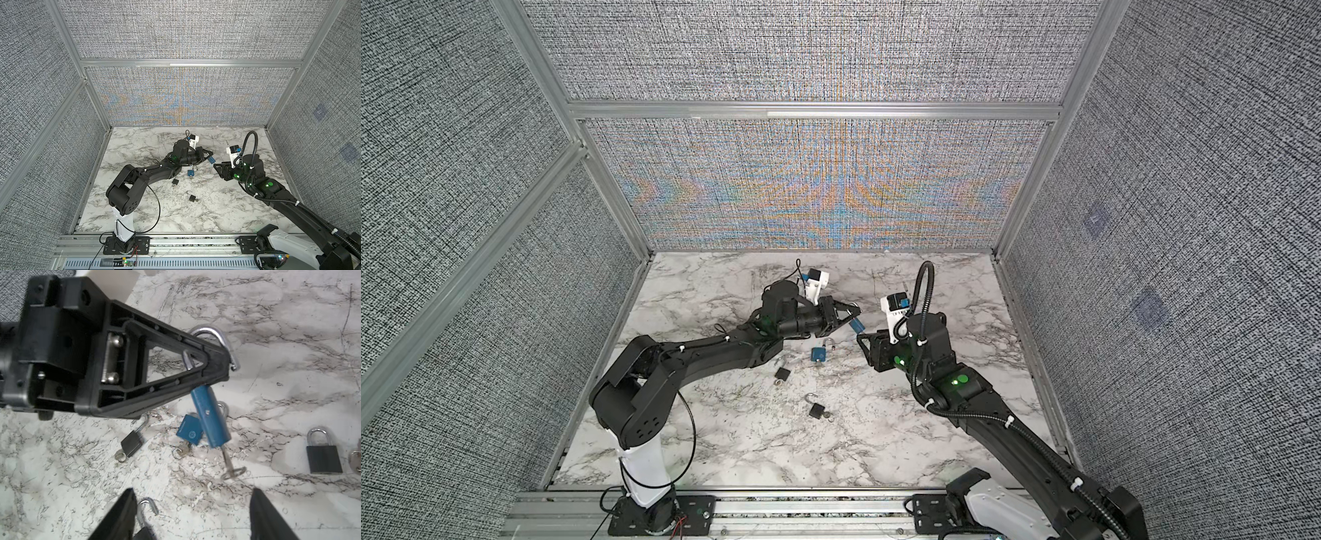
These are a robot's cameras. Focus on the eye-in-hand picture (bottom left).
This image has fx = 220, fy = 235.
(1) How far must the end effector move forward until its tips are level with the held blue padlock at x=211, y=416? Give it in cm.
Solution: About 4.1 cm, forward only.
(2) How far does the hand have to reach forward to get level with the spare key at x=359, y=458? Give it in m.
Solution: Looks like 0.112 m.
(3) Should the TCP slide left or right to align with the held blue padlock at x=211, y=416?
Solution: Hmm, right.
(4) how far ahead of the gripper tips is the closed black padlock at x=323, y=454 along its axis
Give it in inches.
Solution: 4.7 in ahead.
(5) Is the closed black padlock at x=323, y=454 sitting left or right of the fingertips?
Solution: Should be right.
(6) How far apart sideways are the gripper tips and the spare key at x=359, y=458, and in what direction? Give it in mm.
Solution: Should be 186 mm right.
